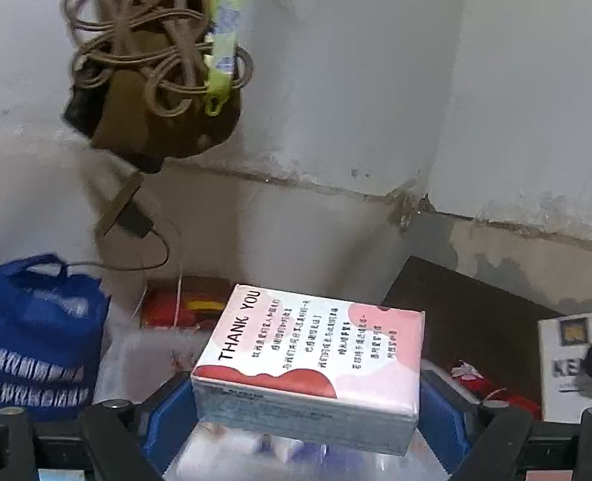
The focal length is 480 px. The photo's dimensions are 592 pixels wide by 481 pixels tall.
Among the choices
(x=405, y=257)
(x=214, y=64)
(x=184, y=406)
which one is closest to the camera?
(x=184, y=406)

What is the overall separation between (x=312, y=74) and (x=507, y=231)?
24.83 inches

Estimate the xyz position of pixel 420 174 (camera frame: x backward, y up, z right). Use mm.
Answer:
(-1358, 193, 360)

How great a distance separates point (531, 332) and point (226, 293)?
71.6 centimetres

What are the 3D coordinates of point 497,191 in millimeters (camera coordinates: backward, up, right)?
(-1200, 136, 536)

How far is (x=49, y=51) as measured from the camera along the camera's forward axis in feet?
2.367

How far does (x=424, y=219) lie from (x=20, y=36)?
1.136m

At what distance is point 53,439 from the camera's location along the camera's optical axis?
0.283 ft

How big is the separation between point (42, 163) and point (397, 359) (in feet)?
2.646

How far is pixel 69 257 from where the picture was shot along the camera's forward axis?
2.732 feet

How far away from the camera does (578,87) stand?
1025mm

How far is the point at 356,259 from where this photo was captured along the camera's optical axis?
4.210ft

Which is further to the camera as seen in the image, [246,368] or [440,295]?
[440,295]

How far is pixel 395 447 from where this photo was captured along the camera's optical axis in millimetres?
133

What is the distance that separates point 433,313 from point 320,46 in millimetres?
736

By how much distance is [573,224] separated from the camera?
3.354ft

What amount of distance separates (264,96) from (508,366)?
2.712ft

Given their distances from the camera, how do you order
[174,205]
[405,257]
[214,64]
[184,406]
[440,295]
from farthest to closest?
1. [405,257]
2. [440,295]
3. [174,205]
4. [214,64]
5. [184,406]

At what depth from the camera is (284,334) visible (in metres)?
0.151

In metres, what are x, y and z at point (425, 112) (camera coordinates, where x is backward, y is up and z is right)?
(-1.310, 0.370, 0.369)

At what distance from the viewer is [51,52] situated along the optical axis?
2.375ft

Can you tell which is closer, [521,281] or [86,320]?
[86,320]
